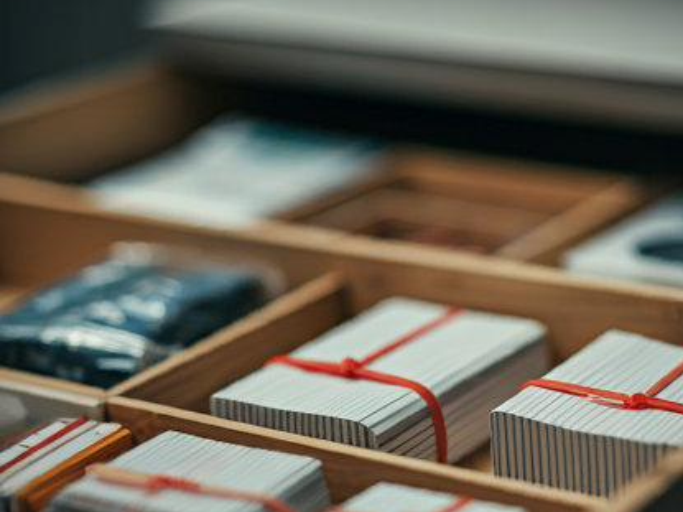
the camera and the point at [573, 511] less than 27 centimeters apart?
No.
